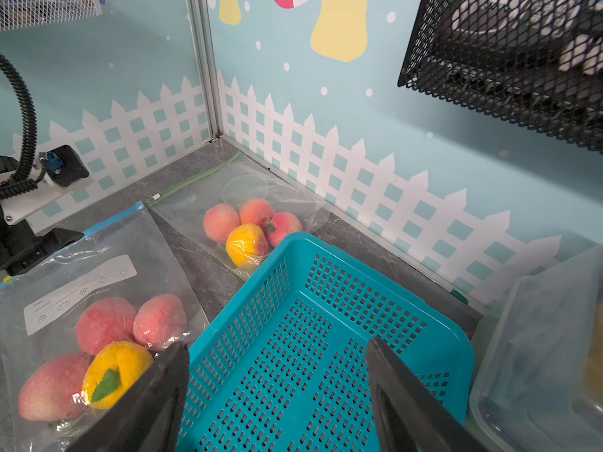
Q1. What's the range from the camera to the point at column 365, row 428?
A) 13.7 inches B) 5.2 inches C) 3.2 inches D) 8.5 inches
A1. A

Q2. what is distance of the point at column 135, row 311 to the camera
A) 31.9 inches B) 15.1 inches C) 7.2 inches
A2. B

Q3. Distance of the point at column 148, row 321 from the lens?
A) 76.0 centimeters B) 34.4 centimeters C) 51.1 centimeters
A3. B

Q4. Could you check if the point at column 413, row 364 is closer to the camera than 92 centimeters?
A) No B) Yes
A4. B

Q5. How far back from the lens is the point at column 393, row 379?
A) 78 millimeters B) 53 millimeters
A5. A

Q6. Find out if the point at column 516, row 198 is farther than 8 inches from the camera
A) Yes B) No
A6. A

